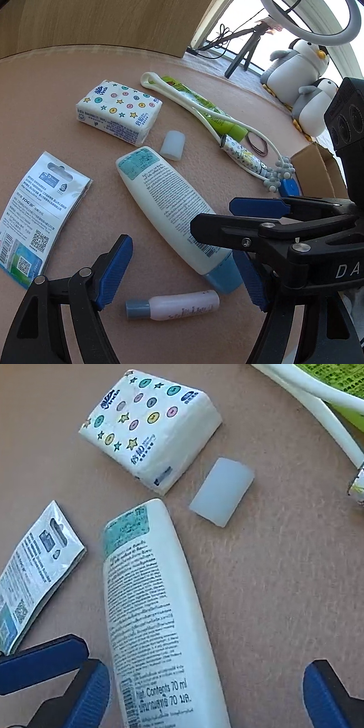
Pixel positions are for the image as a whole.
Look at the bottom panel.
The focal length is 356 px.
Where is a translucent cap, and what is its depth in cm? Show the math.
Position in the image: (222, 490)
Opposite edges: (205, 518), (239, 462)
Span in the image = sqrt((239 - 205)^2 + (518 - 462)^2) = 66 px
True span ≈ 3.0 cm
Depth = focal length * true span / span in the image = 356 * 3.0 / 66 = 16.2 cm
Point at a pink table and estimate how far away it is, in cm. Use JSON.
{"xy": [289, 577], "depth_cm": 14.3}
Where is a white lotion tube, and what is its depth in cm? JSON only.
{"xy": [160, 634], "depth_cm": 13.6}
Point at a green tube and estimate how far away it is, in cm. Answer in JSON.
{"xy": [359, 369], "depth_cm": 13.8}
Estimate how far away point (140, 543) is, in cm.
15.3
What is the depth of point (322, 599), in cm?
13.5
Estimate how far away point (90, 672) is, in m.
0.105
